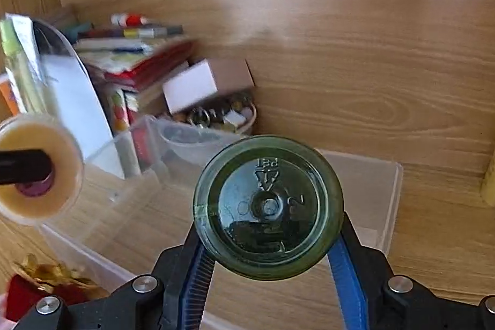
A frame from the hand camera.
<question>Find the true width of the dark green bottle located at 267,198. (Unit: inches)</question>
<answer>Approximately 1.7 inches</answer>
<question>What's the depth to the dark green bottle located at 267,198? (Unit: inches)</question>
<answer>Approximately 3.7 inches</answer>
